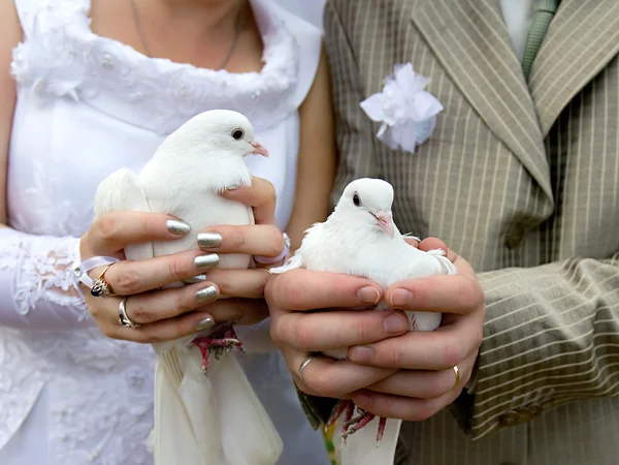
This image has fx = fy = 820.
Does the white dove seen at <371, 260> surpass 30 cm in width? Write 1 for yes and 0 for no.
=> 0
Not the length, the width: how wide is the white ribbon bow? (Unit: centimeters) Use a full sentence.
=> The real-world width of the white ribbon bow is close to 6.0 cm.
How far is the white dove seen at <371, 260> from where the picture was taken? (Unit: centimeters) Use a full sentence.
=> Relative to the camera, the white dove seen at <371, 260> sits at a depth of 48.4 cm.
Estimate how far the white dove seen at <371, 260> lies from the white ribbon bow seen at <403, 109> in the physical scene. (Unit: centimeters) Use a full sentence.
=> The segment joining the white ribbon bow seen at <403, 109> and the white dove seen at <371, 260> has a length of 19.1 cm.
